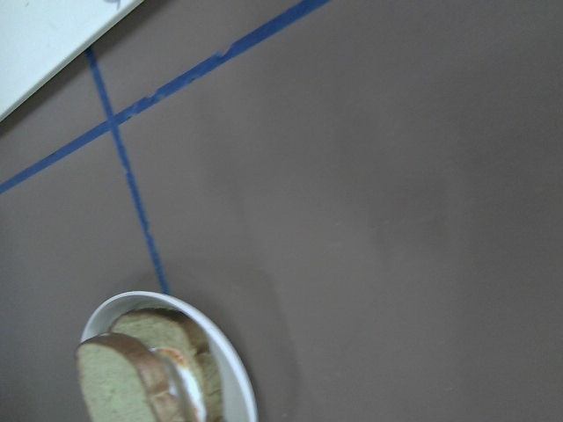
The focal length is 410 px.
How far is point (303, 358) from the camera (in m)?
0.319
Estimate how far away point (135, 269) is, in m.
0.388
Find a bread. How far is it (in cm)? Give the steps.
Pixel: (164, 330)
Edges: (136, 310), (222, 398)
Apparent span = √((222 − 136)² + (398 − 310)²) = 123 px
Physical span ≈ 10.8 cm
Depth = focal length × physical span ÷ apparent span = 410 × 10.8 ÷ 123 = 36.0 cm
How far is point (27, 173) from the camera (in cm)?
43.9
